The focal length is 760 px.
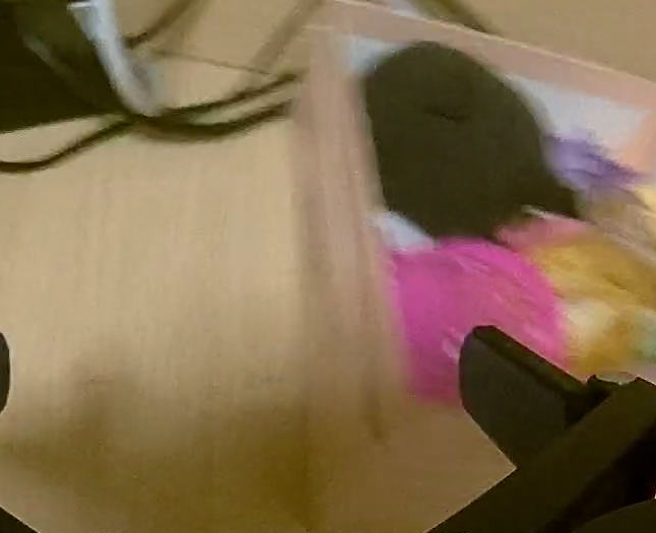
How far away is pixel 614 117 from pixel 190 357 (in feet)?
0.744

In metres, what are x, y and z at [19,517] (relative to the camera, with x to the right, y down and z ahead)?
(-0.083, 0.073, 0.195)

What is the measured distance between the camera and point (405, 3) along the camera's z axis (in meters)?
0.329

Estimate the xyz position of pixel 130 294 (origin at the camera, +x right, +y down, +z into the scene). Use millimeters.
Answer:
(-67, 10, 257)

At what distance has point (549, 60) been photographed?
327mm

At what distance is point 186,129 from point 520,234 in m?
0.144

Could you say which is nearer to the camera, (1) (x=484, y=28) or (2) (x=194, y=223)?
(2) (x=194, y=223)

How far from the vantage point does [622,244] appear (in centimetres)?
26.3

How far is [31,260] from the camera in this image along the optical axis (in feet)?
0.829

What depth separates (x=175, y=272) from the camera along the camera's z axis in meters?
0.270

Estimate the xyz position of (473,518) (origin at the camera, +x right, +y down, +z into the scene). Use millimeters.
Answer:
(15, 26, 74)

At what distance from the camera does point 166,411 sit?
0.233 metres

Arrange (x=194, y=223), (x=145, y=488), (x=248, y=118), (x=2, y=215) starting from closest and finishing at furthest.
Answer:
(x=145, y=488) < (x=2, y=215) < (x=194, y=223) < (x=248, y=118)

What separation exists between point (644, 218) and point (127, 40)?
0.768 ft

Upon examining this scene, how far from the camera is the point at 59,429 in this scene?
0.217 meters

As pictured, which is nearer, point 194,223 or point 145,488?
point 145,488

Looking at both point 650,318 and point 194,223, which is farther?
point 194,223

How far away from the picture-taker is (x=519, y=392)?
12.7 cm

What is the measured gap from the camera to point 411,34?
0.989ft

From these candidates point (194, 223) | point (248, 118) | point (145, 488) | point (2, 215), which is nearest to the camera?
point (145, 488)

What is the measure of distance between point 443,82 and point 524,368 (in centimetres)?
17.3

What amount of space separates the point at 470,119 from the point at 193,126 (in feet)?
0.383

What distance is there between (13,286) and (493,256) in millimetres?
159
